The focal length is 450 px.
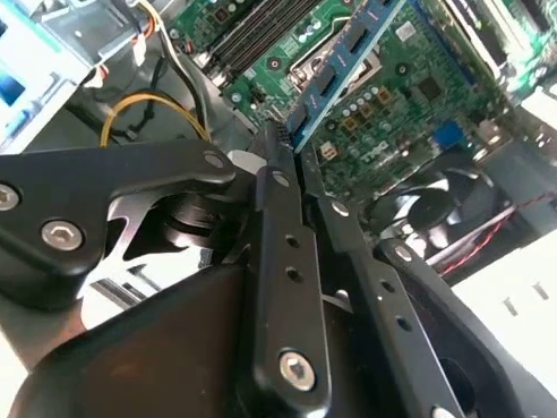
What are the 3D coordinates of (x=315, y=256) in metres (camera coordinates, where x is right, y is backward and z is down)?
(0.008, -0.097, 0.010)

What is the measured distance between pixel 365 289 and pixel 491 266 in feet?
0.746

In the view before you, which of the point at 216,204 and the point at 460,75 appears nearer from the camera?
the point at 216,204

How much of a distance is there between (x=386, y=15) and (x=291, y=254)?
9.1 centimetres

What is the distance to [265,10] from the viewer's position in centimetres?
33.8

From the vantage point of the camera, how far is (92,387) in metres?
0.058

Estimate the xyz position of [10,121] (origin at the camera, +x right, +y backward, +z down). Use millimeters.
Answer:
(-145, -230, -47)

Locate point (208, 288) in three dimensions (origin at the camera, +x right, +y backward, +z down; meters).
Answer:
(-0.013, -0.084, 0.015)

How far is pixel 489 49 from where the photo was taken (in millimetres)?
300

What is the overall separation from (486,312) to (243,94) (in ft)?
1.232

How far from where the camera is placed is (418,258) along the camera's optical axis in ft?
0.409

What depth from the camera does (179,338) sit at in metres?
0.071

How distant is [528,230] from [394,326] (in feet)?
0.782

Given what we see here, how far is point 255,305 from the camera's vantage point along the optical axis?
77mm

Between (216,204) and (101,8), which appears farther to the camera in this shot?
(101,8)

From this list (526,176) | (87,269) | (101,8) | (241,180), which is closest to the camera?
(87,269)

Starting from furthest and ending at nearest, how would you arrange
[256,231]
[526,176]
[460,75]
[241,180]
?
[460,75], [526,176], [241,180], [256,231]

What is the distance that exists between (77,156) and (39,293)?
1.27 inches

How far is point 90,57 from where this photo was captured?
0.748 feet

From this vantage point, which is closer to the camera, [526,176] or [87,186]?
[87,186]

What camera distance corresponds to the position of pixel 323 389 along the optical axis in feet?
0.222

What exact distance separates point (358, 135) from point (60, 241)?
0.358m

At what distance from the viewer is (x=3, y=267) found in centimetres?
6.8
